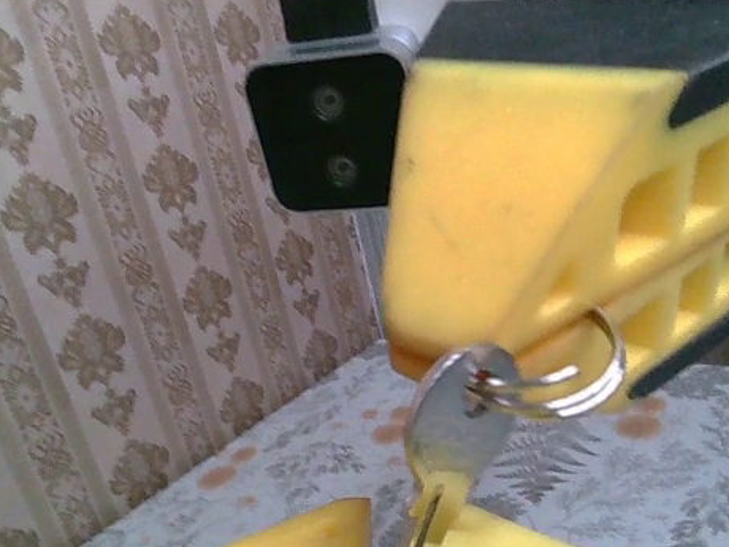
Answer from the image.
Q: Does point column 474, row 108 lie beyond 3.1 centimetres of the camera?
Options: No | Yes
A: Yes
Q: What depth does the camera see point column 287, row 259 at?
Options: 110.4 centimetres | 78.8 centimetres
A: 78.8 centimetres
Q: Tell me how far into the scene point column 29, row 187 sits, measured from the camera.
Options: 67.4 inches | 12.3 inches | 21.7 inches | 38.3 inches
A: 21.7 inches
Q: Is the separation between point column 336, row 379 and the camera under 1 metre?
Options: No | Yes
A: Yes
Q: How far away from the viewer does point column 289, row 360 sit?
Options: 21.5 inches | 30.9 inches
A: 30.9 inches
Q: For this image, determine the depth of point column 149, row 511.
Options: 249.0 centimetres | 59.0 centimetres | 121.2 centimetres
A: 59.0 centimetres
